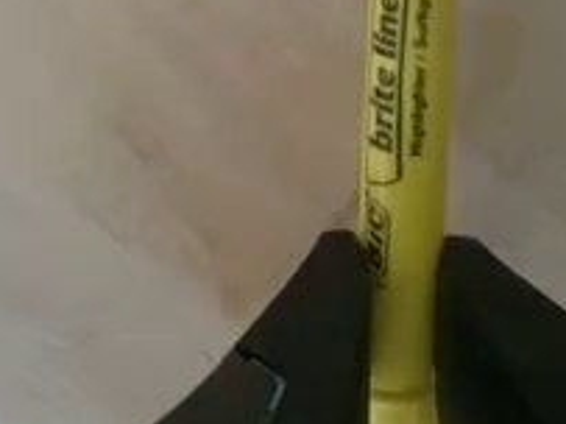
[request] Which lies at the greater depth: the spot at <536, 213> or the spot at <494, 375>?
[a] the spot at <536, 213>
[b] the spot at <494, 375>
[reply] a
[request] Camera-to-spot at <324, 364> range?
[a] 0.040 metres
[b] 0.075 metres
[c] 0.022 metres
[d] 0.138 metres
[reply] b
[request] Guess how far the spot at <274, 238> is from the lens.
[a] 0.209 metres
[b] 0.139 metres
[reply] b
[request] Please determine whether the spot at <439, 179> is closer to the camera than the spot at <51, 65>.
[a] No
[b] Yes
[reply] b
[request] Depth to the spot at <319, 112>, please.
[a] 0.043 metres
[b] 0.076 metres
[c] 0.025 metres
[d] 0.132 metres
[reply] d
